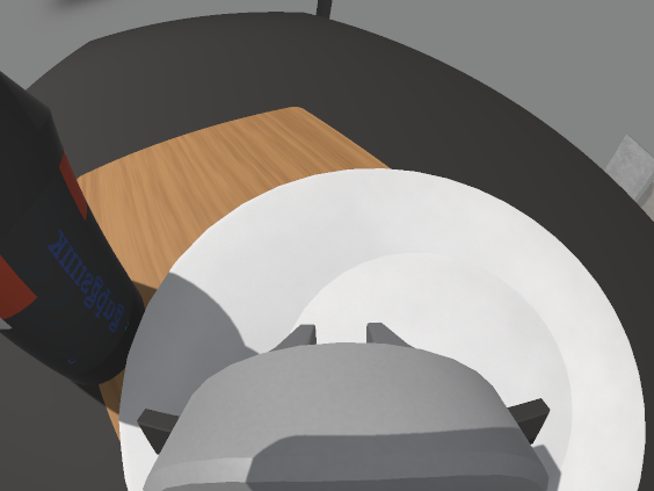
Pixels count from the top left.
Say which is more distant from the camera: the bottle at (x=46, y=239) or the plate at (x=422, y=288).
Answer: The plate is further away.
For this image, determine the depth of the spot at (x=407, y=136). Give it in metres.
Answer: The depth is 0.264 m.
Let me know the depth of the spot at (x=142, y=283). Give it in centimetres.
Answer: Approximately 12.9 cm.
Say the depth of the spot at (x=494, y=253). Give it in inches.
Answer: Roughly 6.3 in from the viewpoint.
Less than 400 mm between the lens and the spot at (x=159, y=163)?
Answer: yes
